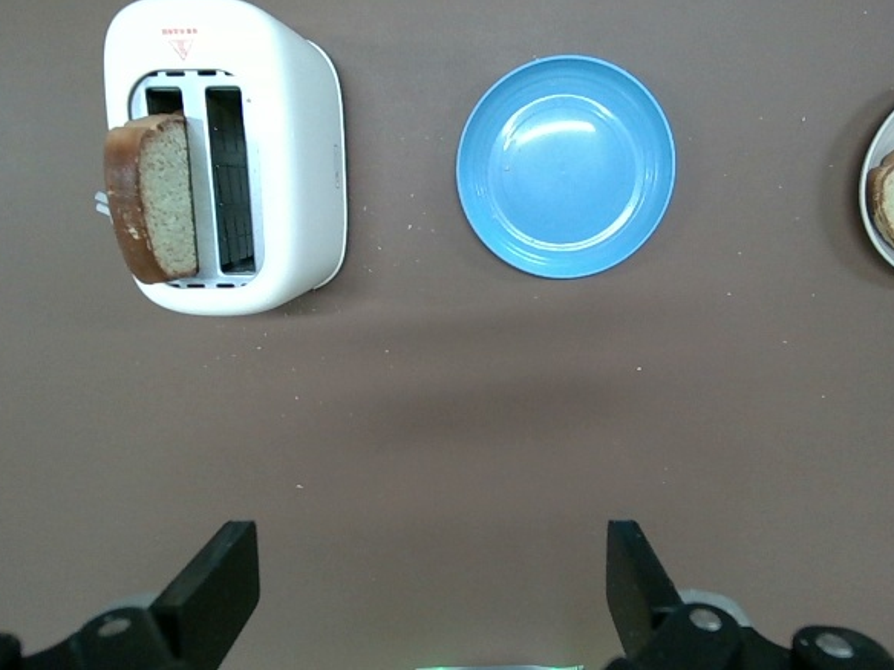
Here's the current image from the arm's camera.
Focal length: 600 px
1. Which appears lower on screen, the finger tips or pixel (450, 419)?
The finger tips
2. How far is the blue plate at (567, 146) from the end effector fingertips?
45.0 centimetres
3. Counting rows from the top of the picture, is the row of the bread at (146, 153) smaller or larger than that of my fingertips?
Smaller
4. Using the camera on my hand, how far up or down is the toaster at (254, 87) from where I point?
Up by 19.1 centimetres
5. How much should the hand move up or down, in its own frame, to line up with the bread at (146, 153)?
Up by 13.9 centimetres
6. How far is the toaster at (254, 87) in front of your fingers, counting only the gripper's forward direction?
25.2 centimetres
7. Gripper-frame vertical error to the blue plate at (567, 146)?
Up by 17.9 centimetres
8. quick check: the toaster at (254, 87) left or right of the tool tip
Left
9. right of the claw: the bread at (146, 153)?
No
